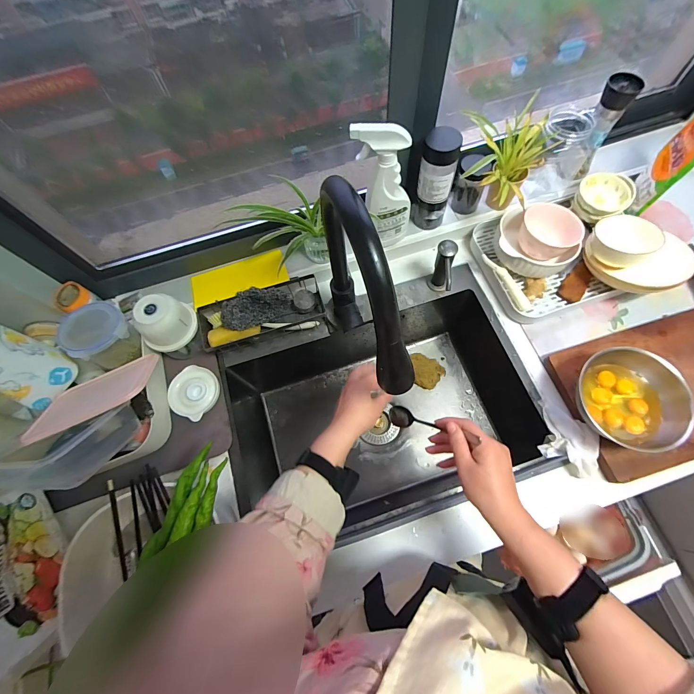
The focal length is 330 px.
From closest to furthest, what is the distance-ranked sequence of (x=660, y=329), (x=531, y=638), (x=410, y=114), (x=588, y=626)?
1. (x=588, y=626)
2. (x=531, y=638)
3. (x=410, y=114)
4. (x=660, y=329)

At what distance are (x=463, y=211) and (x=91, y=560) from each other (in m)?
0.921

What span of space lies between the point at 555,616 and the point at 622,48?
1.442m

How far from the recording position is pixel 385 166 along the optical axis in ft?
1.766

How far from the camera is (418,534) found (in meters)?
0.543

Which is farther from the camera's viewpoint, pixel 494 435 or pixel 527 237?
pixel 494 435

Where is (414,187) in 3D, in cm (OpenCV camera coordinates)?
(13.8, -32.1, 66.8)

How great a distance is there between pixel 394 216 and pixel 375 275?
385mm

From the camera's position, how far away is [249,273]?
704 millimetres

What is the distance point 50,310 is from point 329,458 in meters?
0.659

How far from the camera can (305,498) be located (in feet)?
1.291

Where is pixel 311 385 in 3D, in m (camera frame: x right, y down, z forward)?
(-0.091, 0.102, 0.867)

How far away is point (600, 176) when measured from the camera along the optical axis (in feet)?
2.317

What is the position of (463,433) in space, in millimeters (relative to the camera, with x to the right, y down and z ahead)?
(150, 111, 416)

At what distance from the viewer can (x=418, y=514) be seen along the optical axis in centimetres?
55.2

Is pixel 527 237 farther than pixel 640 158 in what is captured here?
No

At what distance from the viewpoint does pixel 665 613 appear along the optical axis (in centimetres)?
114.9

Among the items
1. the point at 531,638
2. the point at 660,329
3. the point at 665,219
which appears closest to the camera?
the point at 531,638

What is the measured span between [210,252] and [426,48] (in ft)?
1.753

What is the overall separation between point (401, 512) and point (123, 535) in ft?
1.436

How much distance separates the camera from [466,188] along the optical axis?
70.6cm

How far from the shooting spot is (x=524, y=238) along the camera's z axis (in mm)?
664
